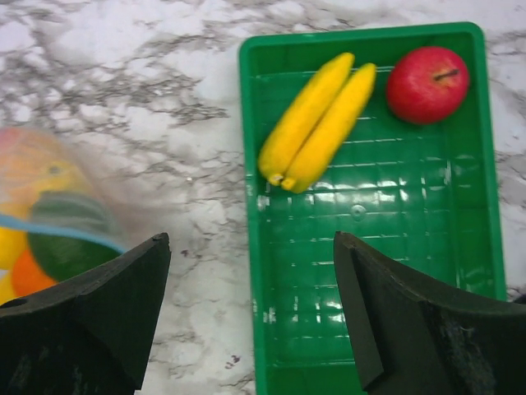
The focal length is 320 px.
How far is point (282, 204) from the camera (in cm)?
37.5
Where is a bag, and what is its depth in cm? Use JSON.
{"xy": [59, 230], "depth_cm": 23.4}
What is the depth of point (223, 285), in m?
0.377
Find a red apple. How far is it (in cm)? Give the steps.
Pixel: (428, 82)
Endpoints: (401, 59), (453, 111)
Span in the image = sqrt((453 - 401)^2 + (111 - 59)^2) = 74 px
Physical span ≈ 7.3 cm
Depth = focal length * physical span / span in the image = 320 * 7.3 / 74 = 31.6 cm
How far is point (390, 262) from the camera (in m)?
0.103
